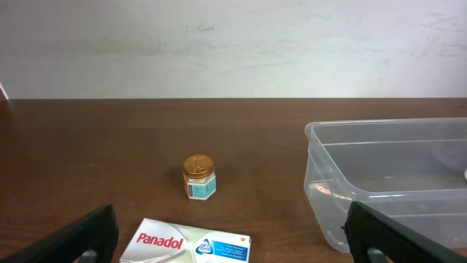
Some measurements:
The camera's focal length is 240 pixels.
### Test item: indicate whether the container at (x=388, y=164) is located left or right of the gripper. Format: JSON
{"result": "right"}

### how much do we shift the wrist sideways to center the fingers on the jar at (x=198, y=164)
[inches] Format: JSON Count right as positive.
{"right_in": -1.8}

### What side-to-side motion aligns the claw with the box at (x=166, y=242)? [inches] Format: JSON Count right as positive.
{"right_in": -2.7}

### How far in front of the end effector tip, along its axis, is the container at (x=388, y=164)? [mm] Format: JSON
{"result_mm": 225}

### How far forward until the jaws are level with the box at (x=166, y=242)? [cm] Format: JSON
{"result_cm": 9.4}

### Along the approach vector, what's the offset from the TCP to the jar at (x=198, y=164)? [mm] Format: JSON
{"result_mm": 189}

